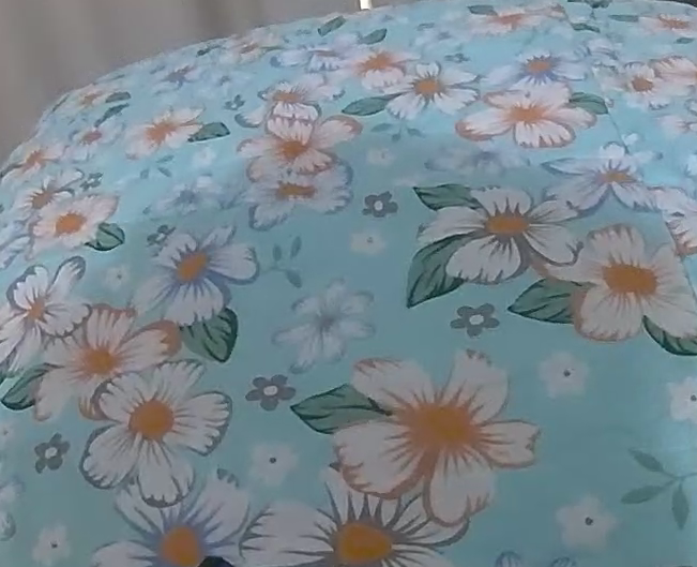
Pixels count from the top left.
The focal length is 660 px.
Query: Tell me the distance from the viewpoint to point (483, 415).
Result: ~22.2 centimeters
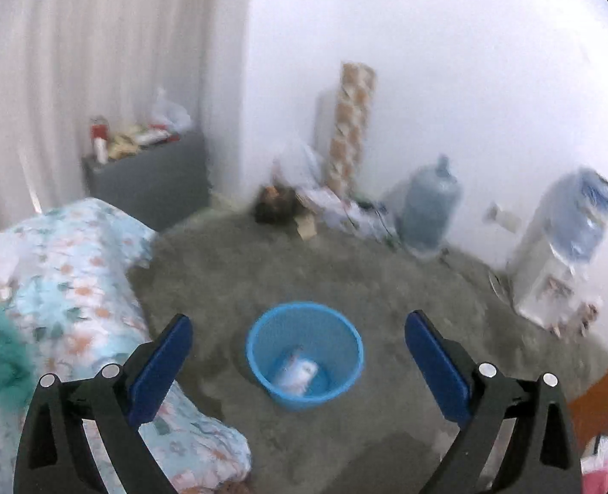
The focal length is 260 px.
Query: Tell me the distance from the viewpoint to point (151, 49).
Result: ~87.2 centimeters
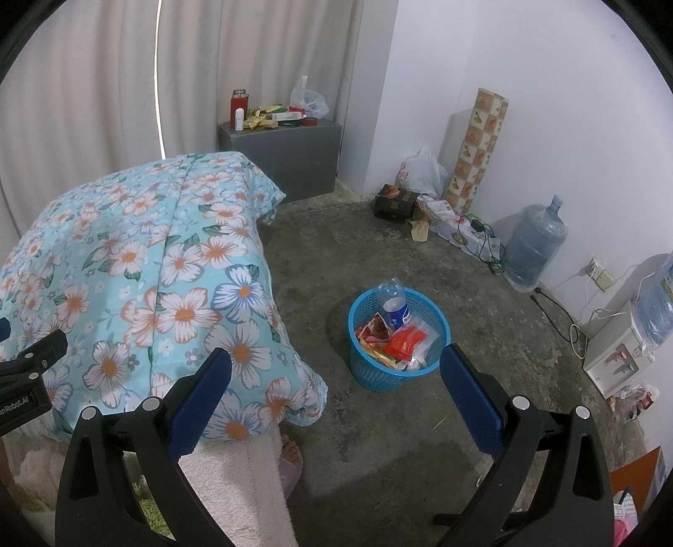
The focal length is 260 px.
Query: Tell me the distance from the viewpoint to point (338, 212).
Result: ~130.0 centimeters
